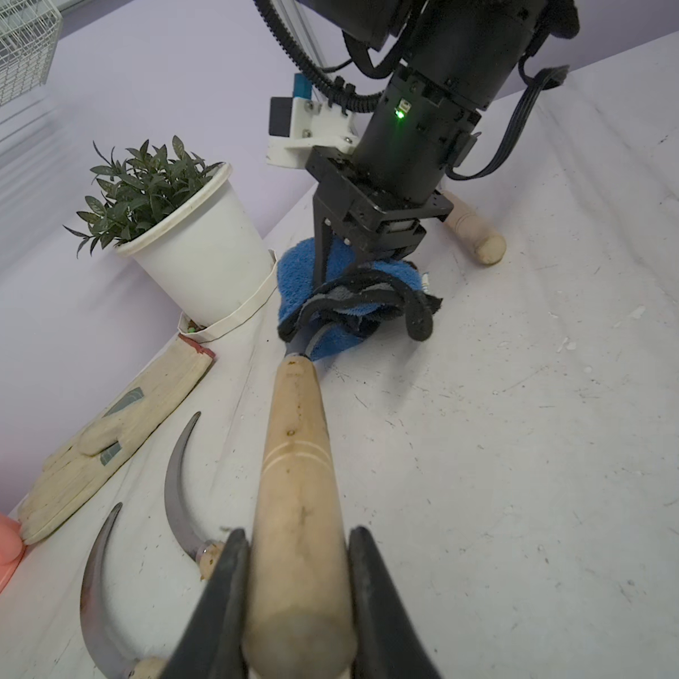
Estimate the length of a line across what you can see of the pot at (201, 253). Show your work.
Physical span ~ 12.5 cm
Edges: (175, 210), (246, 300)
Apparent span = sqrt((246 - 175)**2 + (300 - 210)**2) = 115 px
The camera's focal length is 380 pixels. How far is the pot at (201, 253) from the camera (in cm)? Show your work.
Depth = focal length * physical span / apparent span = 380 * 12.5 / 115 = 41.3 cm
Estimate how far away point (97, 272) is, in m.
0.53
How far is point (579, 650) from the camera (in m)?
0.13
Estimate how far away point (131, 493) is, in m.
0.35
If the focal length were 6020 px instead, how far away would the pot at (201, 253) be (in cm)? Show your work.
Depth = focal length * physical span / apparent span = 6020 * 12.5 / 115 = 654.3 cm
